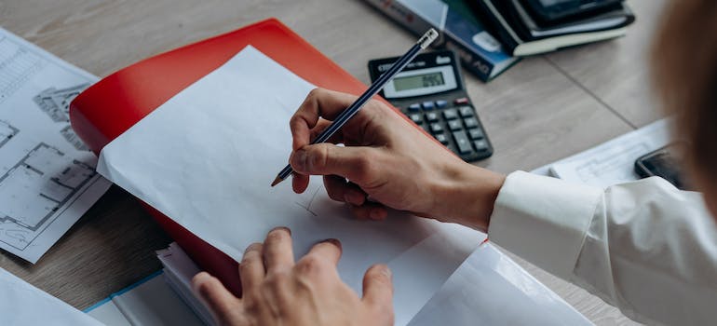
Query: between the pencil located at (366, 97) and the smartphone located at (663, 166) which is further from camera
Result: the smartphone
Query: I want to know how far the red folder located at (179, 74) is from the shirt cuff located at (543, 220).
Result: 13.8 in
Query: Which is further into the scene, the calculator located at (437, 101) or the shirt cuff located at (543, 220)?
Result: the calculator
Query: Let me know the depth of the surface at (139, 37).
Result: 40.0 in
